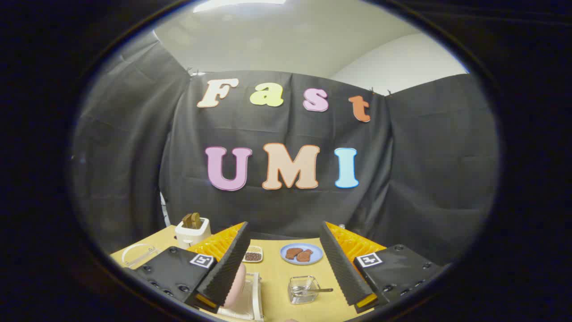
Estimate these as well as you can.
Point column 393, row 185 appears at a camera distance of 0.918 metres.
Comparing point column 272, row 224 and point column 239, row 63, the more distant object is point column 239, row 63.
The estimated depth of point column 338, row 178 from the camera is 0.930 metres.
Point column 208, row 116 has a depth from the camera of 0.883 metres.
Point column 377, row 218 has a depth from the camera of 0.907 metres.
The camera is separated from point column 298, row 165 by 0.914 metres.
